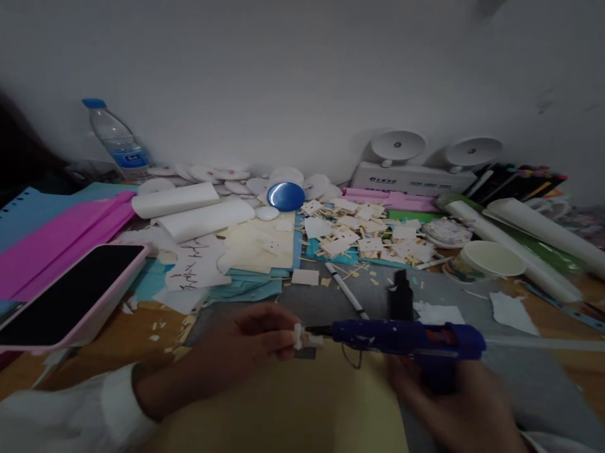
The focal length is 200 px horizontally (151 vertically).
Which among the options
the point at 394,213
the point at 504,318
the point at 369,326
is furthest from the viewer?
the point at 394,213

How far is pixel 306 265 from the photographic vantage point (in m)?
0.336

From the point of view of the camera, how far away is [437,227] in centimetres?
39.7

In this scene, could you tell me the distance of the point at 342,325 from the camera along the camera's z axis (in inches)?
6.58

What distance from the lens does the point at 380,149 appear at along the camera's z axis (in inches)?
15.82

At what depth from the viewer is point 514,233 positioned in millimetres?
380

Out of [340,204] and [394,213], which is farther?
[394,213]

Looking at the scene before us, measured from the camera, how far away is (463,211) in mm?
384

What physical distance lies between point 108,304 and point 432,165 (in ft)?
2.060

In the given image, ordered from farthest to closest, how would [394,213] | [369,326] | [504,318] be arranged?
[394,213] > [504,318] > [369,326]

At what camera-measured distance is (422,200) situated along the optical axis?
47.1 cm

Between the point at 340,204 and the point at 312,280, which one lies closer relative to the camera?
the point at 312,280

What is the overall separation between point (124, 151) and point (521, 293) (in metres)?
0.821

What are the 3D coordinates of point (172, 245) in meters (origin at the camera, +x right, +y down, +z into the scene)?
(-0.213, 0.041, 0.316)

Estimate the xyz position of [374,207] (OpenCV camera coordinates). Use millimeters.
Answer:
(142, -50, 405)

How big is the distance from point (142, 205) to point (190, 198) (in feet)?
0.278

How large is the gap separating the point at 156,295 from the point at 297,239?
0.799 feet

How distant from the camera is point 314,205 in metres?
0.425

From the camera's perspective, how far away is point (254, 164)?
490 millimetres

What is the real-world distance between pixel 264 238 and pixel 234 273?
0.310ft

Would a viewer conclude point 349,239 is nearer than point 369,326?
No

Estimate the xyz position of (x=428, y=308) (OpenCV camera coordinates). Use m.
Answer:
(0.179, 0.155, 0.295)

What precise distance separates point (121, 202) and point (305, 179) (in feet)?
1.284
